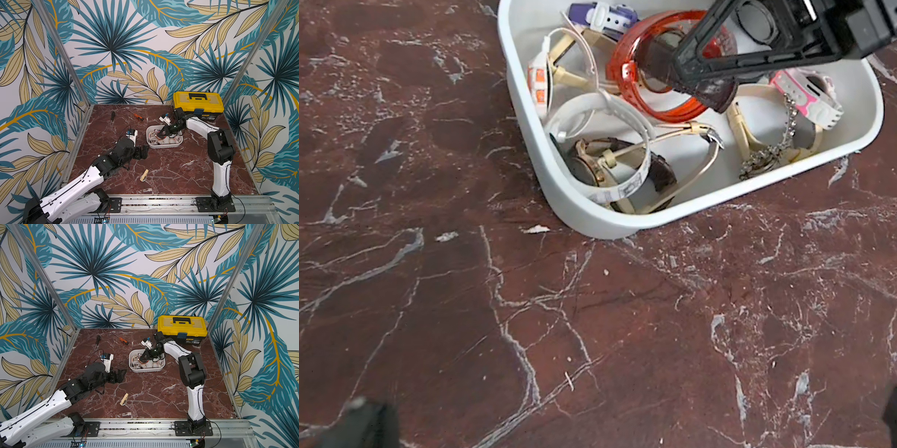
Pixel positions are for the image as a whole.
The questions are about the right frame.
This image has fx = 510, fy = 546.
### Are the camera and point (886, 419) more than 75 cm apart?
no

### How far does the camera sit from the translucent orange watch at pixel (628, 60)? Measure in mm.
293 mm

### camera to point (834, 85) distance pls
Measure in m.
0.356 m

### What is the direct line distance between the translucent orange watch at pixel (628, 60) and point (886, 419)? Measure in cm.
26.7 cm

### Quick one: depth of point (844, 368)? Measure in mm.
336 mm

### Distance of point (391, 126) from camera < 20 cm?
no

